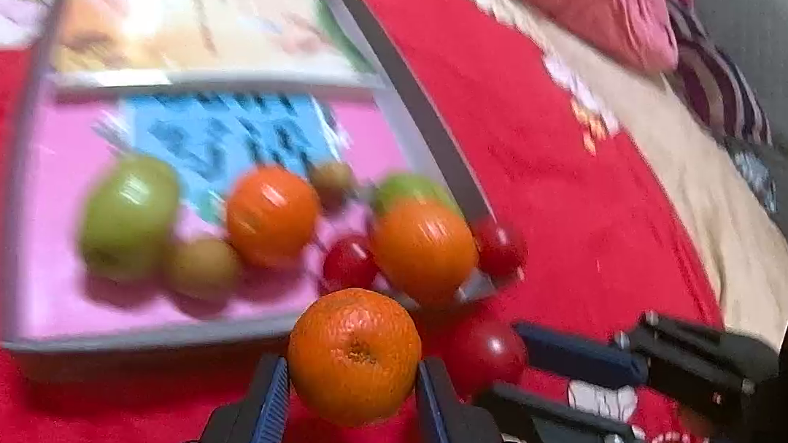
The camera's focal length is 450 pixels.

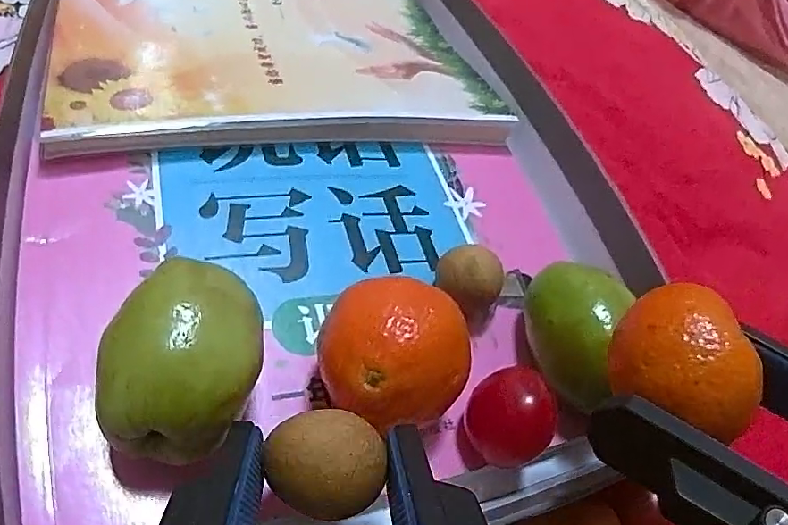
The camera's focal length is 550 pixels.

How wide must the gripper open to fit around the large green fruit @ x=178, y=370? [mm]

roughly 37 mm

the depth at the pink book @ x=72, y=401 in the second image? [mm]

roughly 138 mm

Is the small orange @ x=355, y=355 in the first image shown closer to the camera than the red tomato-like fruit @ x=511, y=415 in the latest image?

yes

